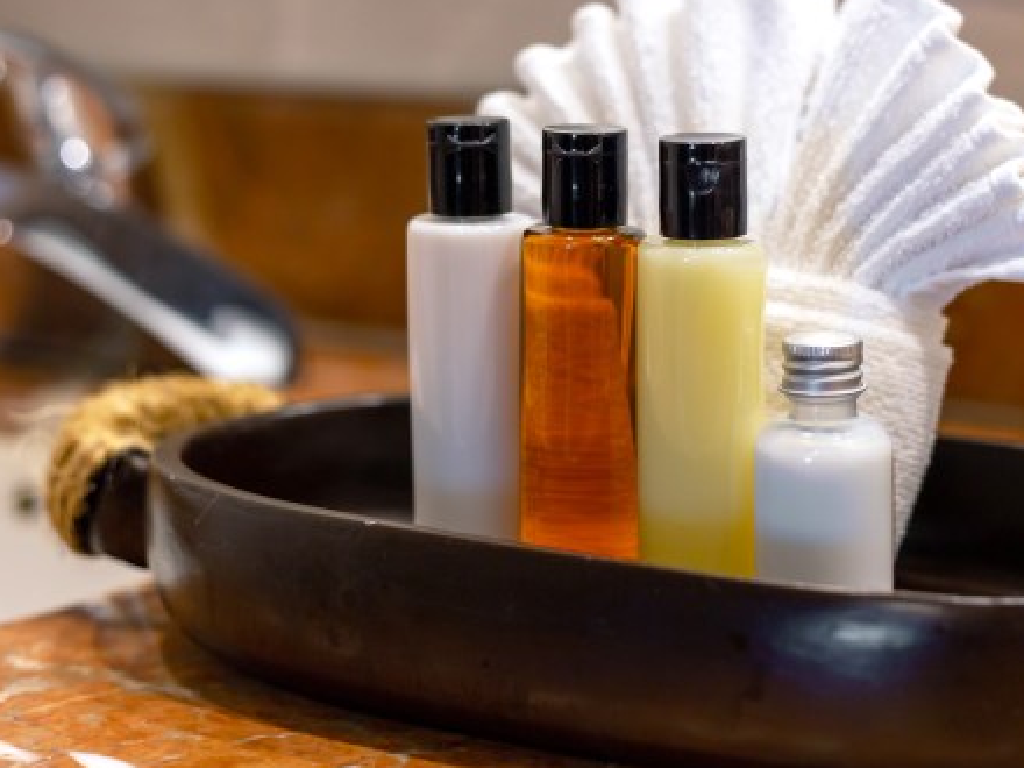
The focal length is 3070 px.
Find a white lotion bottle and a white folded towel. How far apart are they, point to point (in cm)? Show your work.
White lotion bottle: pixel (464, 331), depth ≈ 84.8 cm
White folded towel: pixel (818, 152), depth ≈ 85.7 cm
Difference in the image plane ≈ 11.0 cm
Depth difference = 85.7 − 84.8 = 0.9 cm
Total distance = √(difference in the image plane² + depth difference²) = √(11.0² + 0.9²) = 11.0 cm
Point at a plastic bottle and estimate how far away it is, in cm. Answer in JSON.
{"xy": [699, 361], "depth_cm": 80.9}
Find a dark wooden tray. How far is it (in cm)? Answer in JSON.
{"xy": [724, 659], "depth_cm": 75.1}
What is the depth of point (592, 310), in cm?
82.5
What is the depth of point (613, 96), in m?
0.883
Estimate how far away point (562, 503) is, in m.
0.833
